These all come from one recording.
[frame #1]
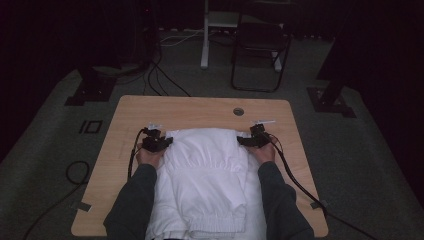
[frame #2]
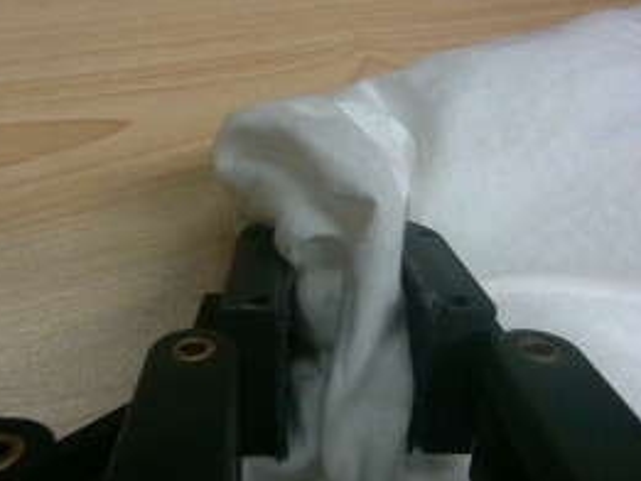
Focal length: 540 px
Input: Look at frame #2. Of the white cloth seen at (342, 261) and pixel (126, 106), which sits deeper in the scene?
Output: pixel (126, 106)
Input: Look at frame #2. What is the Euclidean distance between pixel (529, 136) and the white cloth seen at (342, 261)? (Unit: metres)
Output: 0.069 m
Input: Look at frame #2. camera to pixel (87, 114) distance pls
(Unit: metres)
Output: 0.125 m
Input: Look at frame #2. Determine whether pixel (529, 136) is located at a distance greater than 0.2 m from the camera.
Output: no
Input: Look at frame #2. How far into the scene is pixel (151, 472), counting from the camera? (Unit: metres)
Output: 0.051 m
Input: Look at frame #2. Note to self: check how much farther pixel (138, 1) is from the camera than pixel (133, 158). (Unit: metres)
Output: 0.027 m
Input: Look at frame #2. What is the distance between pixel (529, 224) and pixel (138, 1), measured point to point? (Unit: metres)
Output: 0.120 m
